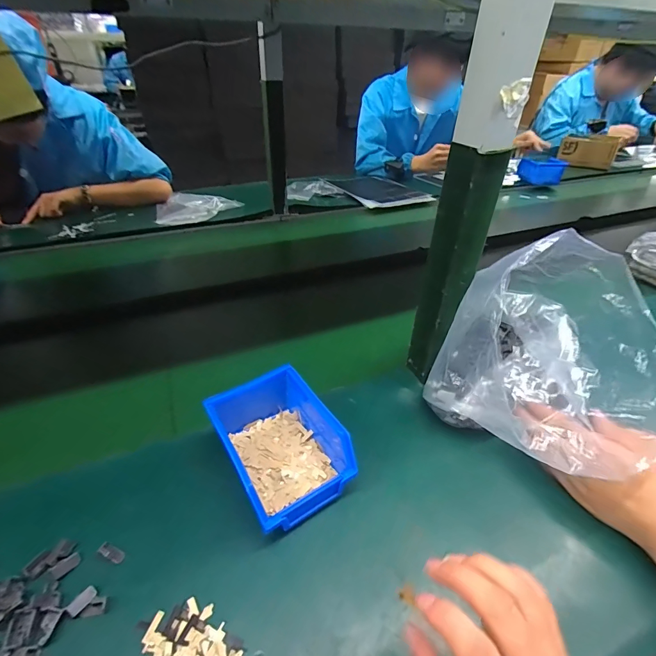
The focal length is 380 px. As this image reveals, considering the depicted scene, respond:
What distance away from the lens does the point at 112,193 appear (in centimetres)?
101.1

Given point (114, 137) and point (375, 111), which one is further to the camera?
point (375, 111)

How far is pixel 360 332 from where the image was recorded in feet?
2.166

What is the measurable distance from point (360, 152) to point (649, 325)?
1.228 meters

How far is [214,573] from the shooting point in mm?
335

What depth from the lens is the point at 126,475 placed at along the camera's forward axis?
1.289ft

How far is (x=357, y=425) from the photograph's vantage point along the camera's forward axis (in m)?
0.459

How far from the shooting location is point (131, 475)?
39.2cm

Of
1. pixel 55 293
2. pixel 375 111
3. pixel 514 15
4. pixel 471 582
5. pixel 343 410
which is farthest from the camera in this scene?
pixel 375 111

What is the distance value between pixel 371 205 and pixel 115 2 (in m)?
0.678

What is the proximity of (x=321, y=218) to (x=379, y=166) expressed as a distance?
1.396 ft

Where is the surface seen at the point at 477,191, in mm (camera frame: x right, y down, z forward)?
(144, -131, 363)

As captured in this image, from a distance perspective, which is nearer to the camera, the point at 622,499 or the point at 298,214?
the point at 622,499

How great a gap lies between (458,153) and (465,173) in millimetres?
21

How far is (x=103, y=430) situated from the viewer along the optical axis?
0.700 metres

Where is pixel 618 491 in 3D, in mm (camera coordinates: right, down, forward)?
(280, 157, 363)

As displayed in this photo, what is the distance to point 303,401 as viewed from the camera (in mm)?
437

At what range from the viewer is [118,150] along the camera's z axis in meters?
1.006

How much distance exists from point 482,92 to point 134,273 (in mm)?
831

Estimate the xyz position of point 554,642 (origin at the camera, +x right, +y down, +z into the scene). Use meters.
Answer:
(0.120, 0.166, 0.199)

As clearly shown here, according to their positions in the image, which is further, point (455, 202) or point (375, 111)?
point (375, 111)

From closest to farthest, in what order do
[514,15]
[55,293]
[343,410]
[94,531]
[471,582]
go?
[471,582] → [514,15] → [94,531] → [343,410] → [55,293]

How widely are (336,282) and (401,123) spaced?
983 mm
